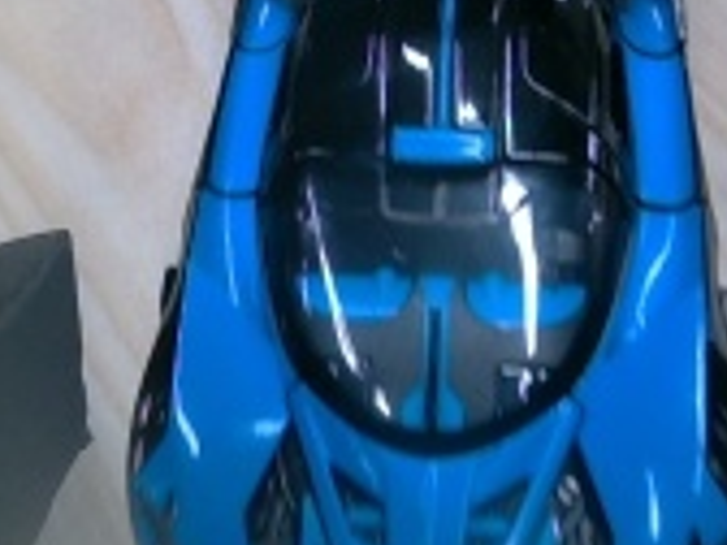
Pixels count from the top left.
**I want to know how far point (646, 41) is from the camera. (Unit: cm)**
12.0 cm

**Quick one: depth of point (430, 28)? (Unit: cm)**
11.8 cm

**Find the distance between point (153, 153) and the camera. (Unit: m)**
0.150 m

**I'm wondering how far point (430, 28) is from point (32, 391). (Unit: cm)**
6.6 cm

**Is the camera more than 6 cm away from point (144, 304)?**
yes

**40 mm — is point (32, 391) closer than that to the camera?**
no

